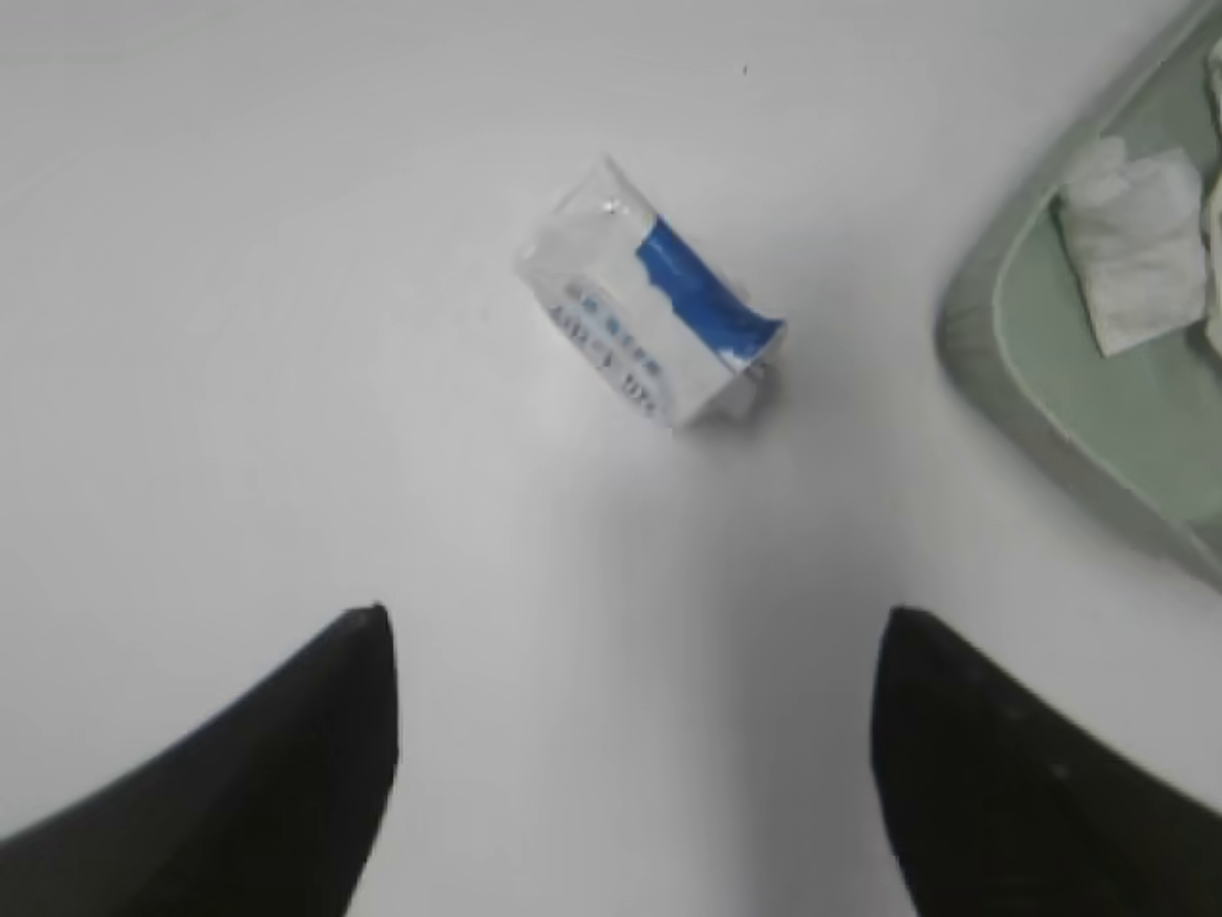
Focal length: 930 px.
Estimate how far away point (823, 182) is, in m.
0.336
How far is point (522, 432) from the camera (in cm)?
34.3
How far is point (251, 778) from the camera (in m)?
0.080
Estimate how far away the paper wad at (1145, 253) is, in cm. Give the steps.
Actual span ≈ 6.8 cm
Endpoints: (1106, 136), (1172, 331)
Span in pixels = sqrt((1172 - 1106)^2 + (331 - 136)^2) = 206 px
Depth = focal length * actual span / span in pixels = 930 * 6.8 / 206 = 30.7 cm
